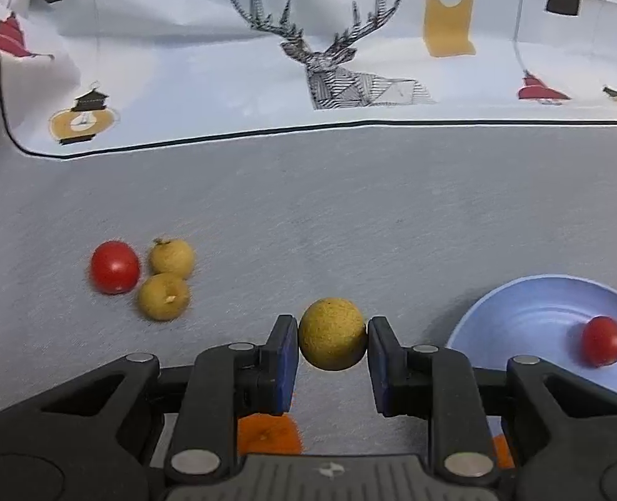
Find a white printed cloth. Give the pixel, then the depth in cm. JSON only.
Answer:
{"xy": [336, 35], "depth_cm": 45.2}

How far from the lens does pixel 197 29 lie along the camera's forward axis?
0.41 m

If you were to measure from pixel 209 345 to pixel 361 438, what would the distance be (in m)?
0.10

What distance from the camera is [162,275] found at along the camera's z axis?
25.4 centimetres

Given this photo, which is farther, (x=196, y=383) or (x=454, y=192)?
(x=454, y=192)

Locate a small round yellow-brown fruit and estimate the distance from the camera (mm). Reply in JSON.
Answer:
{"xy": [332, 335], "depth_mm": 143}

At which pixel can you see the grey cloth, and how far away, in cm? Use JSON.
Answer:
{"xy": [348, 222], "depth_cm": 32.3}

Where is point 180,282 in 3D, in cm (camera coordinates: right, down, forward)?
(-7.2, 1.9, 25.6)

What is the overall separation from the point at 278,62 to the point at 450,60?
0.639 ft

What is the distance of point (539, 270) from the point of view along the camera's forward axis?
0.31 m

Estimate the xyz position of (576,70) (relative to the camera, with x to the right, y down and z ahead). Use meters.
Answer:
(0.357, -0.235, 0.508)

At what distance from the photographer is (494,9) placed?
0.47 meters

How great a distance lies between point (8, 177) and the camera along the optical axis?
0.30 m

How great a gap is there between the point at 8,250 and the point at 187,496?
0.946ft

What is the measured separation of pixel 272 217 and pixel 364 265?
0.235ft

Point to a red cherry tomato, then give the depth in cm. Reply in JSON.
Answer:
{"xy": [602, 341], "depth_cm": 24.8}

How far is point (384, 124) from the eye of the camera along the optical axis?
0.40 meters

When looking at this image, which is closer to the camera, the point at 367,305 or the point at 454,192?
the point at 367,305

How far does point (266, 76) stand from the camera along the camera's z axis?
0.43 metres

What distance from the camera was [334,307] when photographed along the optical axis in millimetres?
149

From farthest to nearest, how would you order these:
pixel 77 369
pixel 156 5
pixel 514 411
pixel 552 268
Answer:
1. pixel 156 5
2. pixel 552 268
3. pixel 77 369
4. pixel 514 411

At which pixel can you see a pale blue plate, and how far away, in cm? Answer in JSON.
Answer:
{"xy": [523, 316], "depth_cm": 27.4}
